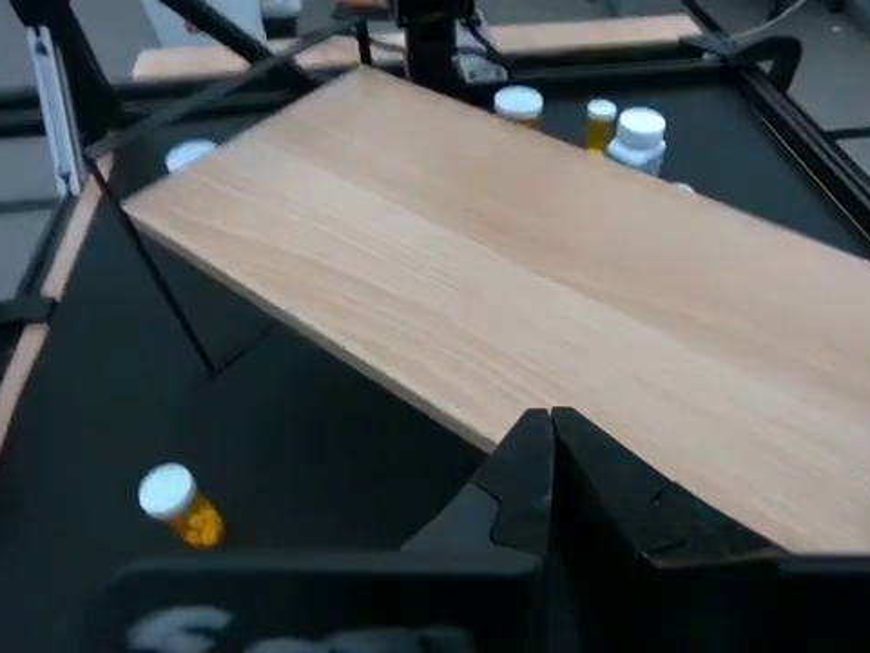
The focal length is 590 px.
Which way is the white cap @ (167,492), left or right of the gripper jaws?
It's left for the white cap @ (167,492).
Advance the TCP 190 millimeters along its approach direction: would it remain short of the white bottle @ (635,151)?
yes
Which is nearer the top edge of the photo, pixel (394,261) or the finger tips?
Pixel (394,261) is closer to the top edge than the finger tips.
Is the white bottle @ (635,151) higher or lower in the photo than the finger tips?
The white bottle @ (635,151) is higher in the photo.
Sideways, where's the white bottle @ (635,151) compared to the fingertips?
Estimate: 4.5 inches right.
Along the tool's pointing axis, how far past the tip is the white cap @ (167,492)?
Roughly 6.2 inches.
